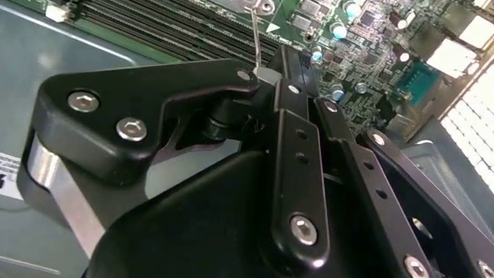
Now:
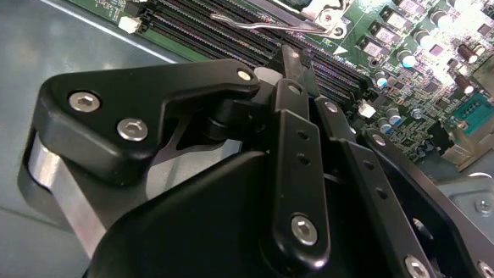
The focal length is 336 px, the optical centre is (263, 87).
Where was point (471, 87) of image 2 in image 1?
[406, 54]
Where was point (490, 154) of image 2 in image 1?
[431, 121]
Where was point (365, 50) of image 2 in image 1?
[295, 24]
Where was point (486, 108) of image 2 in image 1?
[427, 76]
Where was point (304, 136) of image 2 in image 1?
on the gripper
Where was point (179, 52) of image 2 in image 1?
[115, 41]
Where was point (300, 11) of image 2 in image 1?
out of view
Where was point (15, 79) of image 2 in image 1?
out of view
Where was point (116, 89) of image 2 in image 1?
on the gripper
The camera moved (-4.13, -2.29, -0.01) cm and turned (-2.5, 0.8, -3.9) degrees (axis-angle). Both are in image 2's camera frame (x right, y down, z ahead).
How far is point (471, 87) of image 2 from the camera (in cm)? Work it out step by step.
In image 1: (406, 54)
Lens distortion: small
With the camera's turn undone = (406, 54) rotated by (2.5, -0.8, 3.9) degrees = (404, 49)
Parallax in x = 404 − 471 = -67 px
Pixels from centre = 404 − 263 = 141 px
Depth = (focal length × move right − pixels from centre × move ahead) ÷ parallax = (336 × (-4.13) − 141 × (-0.01)) ÷ (-67) = (-1387.68 − (-1.41)) ÷ (-67) = -1386.27 ÷ (-67) = 20.7 cm
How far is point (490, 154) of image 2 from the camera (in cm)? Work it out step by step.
In image 1: (431, 121)
Lens distortion: small
With the camera's turn undone = (431, 121) rotated by (2.5, -0.8, 3.9) degrees = (422, 117)
Parallax in x = 422 − 490 = -68 px
Pixels from centre = 422 − 263 = 159 px
Depth = (focal length × move right − pixels from centre × move ahead) ÷ parallax = (336 × (-4.13) − 159 × (-0.01)) ÷ (-68) = (-1387.68 − (-1.59)) ÷ (-68) = -1386.09 ÷ (-68) = 20.4 cm
